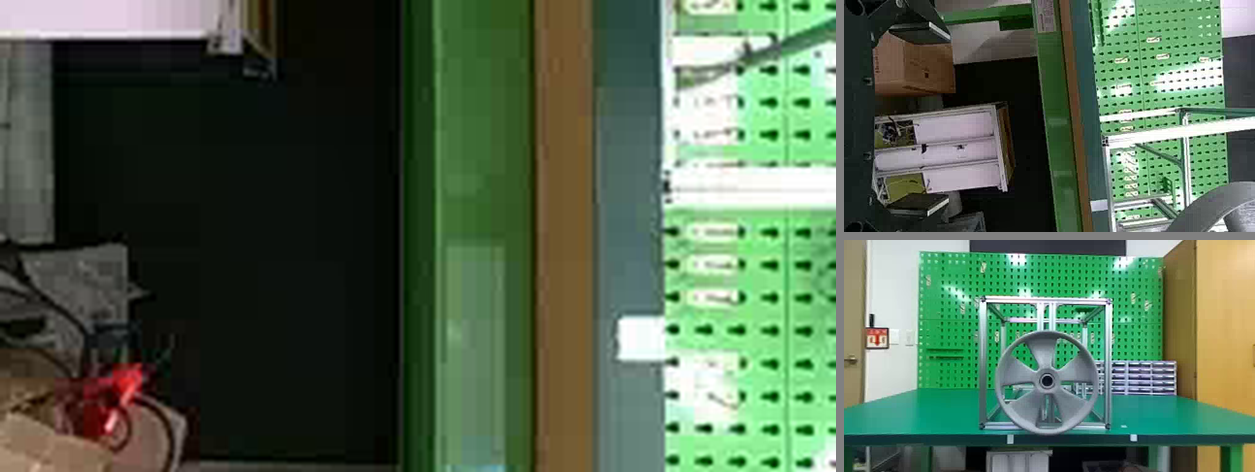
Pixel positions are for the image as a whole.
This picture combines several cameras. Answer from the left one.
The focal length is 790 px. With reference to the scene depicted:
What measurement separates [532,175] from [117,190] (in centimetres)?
94.2

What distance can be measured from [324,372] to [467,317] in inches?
33.11

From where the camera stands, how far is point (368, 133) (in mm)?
1254

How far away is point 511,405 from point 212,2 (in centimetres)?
59.4

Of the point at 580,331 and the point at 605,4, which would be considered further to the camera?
the point at 580,331

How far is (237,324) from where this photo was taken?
1.26 m

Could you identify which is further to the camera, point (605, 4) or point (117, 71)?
point (117, 71)

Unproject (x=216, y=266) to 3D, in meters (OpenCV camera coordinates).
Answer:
(-0.327, 0.050, 1.253)

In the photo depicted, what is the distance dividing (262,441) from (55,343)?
1.684ft

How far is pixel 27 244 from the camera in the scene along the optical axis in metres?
1.14

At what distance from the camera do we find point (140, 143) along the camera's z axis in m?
1.23

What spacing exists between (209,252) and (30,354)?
466 mm

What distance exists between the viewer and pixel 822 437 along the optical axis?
50.45 inches

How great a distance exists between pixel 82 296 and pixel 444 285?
0.57 meters

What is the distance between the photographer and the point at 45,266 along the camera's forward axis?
924 millimetres

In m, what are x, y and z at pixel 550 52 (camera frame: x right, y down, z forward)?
(0.072, -0.102, 0.437)

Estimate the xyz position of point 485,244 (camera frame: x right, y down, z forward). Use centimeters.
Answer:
(3.9, 0.5, 47.7)

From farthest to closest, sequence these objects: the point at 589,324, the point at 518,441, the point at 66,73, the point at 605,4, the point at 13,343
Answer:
the point at 66,73 → the point at 13,343 → the point at 518,441 → the point at 589,324 → the point at 605,4

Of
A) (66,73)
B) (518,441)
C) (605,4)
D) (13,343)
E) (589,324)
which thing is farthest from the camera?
(66,73)

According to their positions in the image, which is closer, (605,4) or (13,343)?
(605,4)

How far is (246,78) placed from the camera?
124.0cm

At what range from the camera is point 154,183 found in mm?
1238

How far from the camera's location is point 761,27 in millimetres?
1249
